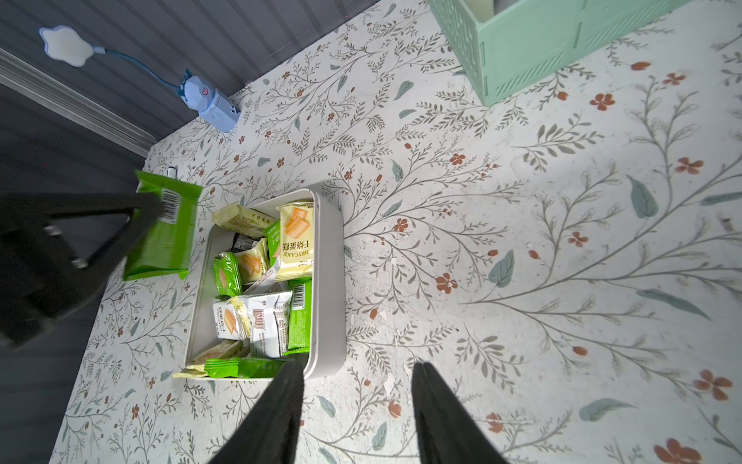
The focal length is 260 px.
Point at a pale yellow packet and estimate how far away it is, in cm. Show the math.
Location: (297, 213)
Endpoints: (294, 278), (295, 202)
Size in pixels = √((295 − 294)² + (278 − 202)²) = 76 px
Actual size ≈ 7.9 cm
Depth = focal length × actual size ÷ size in pixels = 260 × 7.9 ÷ 76 = 27.0 cm
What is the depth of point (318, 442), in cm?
26.0
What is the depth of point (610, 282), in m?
0.196
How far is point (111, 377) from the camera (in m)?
0.465
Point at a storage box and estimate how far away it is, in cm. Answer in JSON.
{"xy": [325, 358], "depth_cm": 24.4}
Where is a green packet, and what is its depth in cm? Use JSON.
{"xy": [160, 255], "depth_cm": 22.3}
